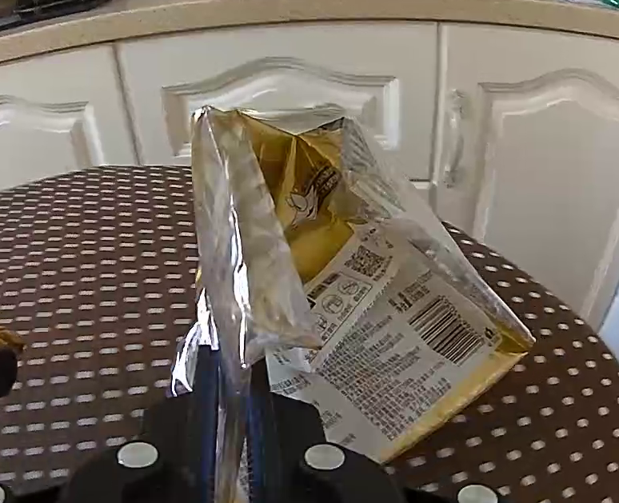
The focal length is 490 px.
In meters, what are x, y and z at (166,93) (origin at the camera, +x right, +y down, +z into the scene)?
(-0.178, -0.203, 0.590)

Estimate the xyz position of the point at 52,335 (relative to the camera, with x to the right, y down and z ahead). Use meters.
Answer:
(-0.123, 0.042, 0.213)

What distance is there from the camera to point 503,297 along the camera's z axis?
0.228 metres

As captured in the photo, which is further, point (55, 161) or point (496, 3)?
point (55, 161)

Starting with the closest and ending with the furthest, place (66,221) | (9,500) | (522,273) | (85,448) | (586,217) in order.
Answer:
(9,500) → (85,448) → (522,273) → (66,221) → (586,217)

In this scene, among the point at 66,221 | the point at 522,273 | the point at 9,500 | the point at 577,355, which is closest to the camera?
the point at 9,500

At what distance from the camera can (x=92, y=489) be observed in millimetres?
65

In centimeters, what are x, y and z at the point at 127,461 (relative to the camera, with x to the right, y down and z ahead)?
(-2.9, 3.5, 7.3)

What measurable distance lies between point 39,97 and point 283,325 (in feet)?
2.090

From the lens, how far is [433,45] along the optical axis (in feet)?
1.824

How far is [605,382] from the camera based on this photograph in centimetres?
18.5

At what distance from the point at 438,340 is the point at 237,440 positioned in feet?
0.240

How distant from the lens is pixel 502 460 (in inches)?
6.39

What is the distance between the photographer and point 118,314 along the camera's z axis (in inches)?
8.94

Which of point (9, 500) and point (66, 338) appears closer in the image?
point (9, 500)

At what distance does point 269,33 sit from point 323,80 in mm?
88

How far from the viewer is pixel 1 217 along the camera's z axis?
30.3 cm

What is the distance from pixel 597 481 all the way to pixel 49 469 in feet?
0.686

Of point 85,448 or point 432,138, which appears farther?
point 432,138

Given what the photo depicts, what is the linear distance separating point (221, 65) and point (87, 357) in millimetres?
460

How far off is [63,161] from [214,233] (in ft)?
2.093

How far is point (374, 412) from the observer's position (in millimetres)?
144

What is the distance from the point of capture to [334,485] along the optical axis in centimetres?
7.2
